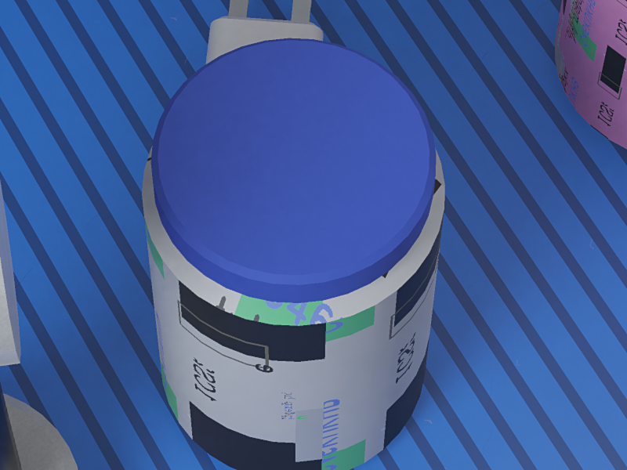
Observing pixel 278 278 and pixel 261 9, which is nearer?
pixel 278 278

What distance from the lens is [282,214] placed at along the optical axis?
0.66 m

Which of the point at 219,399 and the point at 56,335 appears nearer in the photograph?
the point at 219,399

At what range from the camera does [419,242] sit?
679 mm

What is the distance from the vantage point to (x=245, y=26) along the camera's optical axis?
829 millimetres

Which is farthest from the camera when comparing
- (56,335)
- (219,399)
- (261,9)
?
(261,9)

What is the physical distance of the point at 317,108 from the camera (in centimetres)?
68.0

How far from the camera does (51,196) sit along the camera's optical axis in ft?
2.70

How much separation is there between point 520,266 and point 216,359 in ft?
0.49

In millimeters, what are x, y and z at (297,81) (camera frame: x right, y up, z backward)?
(-5, 44, -684)

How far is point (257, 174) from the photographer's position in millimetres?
669

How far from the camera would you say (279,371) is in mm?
697

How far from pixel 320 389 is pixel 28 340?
0.13 metres

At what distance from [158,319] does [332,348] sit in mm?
69

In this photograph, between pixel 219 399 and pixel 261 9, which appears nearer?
pixel 219 399

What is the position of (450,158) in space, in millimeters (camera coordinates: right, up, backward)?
(47, 26, -833)

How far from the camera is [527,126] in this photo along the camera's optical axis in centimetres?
83.9

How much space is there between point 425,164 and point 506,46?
193 millimetres

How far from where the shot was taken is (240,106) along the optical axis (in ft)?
2.23

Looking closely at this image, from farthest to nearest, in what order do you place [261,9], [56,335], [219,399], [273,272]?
[261,9] > [56,335] > [219,399] > [273,272]

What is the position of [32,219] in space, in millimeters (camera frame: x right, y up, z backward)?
(-96, 5, -820)

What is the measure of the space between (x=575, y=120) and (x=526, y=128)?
0.058 ft

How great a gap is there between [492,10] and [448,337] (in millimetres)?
131
